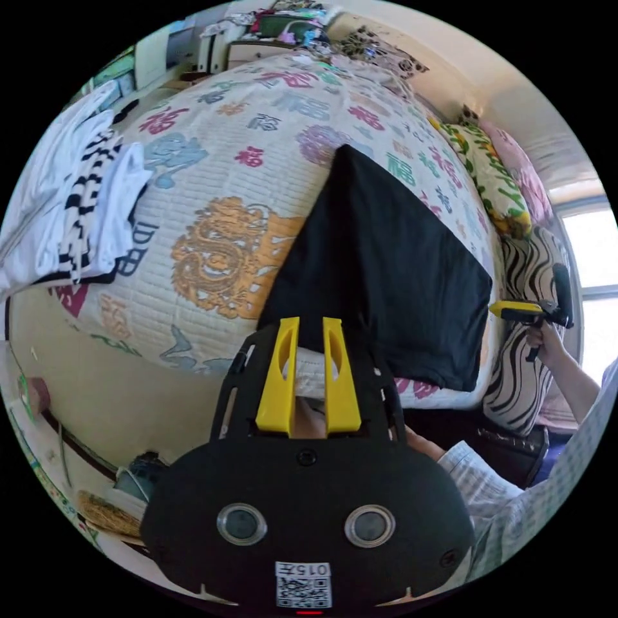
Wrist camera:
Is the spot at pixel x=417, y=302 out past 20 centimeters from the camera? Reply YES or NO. YES.
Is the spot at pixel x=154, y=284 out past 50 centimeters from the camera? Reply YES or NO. NO.
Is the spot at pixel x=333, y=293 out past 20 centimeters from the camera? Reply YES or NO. YES.
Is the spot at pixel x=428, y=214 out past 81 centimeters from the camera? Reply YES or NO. NO.
